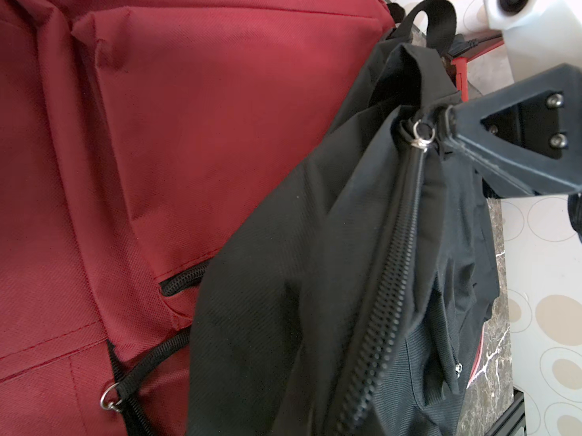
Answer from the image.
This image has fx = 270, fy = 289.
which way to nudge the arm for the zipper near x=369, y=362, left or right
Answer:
right
